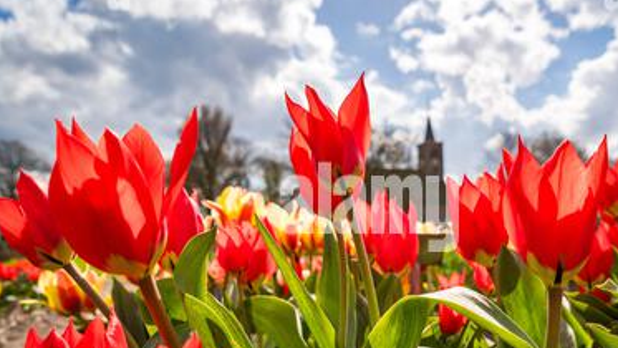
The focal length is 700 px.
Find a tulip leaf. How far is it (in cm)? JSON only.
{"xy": [406, 340], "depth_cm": 39.2}
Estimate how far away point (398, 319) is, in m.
0.384
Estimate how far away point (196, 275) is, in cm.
46.6
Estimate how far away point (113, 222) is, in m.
0.344
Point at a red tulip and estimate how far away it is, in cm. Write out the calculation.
Pixel: (118, 196)
Edges: (100, 269), (135, 126)
Span in the image = sqrt((135 - 100)^2 + (269 - 126)^2) = 147 px
Physical span: about 7.2 cm
Depth = focal length * physical span / span in the image = 700 * 7.2 / 147 = 34.3 cm
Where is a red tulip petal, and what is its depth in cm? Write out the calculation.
Pixel: (183, 159)
Edges: (164, 214), (196, 110)
Span in the image = sqrt((196 - 164)^2 + (214 - 110)^2) = 109 px
Physical span: about 5.7 cm
Depth = focal length * physical span / span in the image = 700 * 5.7 / 109 = 36.6 cm
